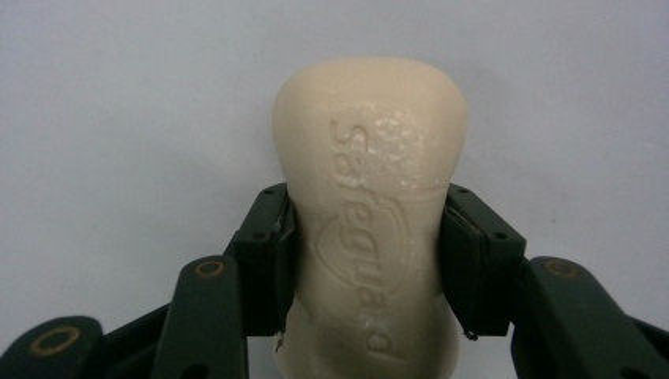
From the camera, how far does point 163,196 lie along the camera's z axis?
0.134m

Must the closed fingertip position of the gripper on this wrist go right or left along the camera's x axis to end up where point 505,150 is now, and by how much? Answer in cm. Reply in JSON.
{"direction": "right", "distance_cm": 5.5}

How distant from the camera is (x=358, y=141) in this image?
0.075 meters

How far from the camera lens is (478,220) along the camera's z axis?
0.255 feet

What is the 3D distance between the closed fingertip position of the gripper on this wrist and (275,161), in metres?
0.041

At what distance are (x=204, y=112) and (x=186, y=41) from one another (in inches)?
1.15

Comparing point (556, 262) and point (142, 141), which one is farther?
point (142, 141)

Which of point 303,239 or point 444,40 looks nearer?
point 303,239

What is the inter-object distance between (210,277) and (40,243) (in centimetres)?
11.8

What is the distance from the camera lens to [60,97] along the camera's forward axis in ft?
0.448

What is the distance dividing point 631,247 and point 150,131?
186mm

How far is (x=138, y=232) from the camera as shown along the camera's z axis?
13.5cm

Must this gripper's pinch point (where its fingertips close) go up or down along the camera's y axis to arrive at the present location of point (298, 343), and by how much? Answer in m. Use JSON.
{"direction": "down", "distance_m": 0.031}

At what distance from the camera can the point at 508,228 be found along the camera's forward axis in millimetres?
74

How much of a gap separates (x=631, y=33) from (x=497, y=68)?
0.162ft

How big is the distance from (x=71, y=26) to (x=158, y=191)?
0.250ft

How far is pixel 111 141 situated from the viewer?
0.444 ft

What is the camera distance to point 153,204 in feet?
0.440

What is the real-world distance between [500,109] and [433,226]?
0.070 meters

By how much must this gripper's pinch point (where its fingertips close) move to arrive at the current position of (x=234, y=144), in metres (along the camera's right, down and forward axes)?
(-0.047, -0.026, 0.020)

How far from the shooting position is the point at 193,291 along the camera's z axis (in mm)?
62

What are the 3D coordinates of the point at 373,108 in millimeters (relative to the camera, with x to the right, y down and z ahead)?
(9, -18, 75)

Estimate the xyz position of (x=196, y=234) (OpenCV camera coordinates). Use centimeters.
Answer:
(-5.3, 1.7, 13.4)

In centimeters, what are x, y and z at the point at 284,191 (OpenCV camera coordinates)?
(-1.3, 0.0, 9.5)

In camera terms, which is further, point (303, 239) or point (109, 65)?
point (109, 65)
